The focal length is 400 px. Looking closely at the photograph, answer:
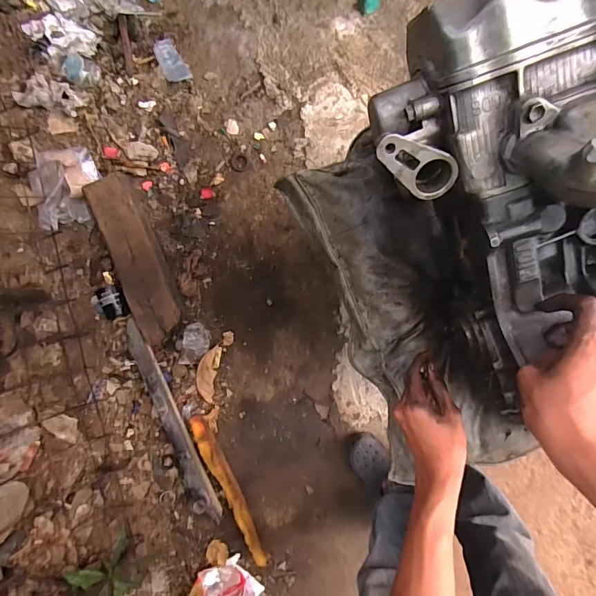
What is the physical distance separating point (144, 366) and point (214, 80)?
32.51 inches

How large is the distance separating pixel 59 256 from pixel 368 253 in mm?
851

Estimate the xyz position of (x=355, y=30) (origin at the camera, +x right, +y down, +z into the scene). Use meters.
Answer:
(0.166, -0.776, 1.166)

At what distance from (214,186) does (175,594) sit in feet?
3.623

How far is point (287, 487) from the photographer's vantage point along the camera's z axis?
42.99 inches

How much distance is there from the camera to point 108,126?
3.646ft

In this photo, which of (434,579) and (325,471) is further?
(325,471)

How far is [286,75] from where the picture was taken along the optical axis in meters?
1.158

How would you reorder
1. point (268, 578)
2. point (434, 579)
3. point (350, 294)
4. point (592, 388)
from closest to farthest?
point (592, 388), point (434, 579), point (350, 294), point (268, 578)

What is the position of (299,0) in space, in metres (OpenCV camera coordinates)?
(0.003, -0.862, 1.162)

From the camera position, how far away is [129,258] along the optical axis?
1.035m

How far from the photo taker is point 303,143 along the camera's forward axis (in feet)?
3.778

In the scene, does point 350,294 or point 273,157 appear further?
point 273,157

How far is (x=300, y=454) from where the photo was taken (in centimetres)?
109.7

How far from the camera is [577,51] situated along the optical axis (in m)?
0.296

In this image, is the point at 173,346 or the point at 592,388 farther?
the point at 173,346

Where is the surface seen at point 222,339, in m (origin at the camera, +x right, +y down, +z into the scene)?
(-0.209, 0.114, 1.117)

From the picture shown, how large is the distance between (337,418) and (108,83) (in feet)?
3.699

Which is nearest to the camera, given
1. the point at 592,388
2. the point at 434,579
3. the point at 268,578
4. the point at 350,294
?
the point at 592,388

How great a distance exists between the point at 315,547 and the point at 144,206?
3.418 feet

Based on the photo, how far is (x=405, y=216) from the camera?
54.8 centimetres

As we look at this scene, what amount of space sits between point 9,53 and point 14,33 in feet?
0.220

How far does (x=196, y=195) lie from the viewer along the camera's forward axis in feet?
3.725
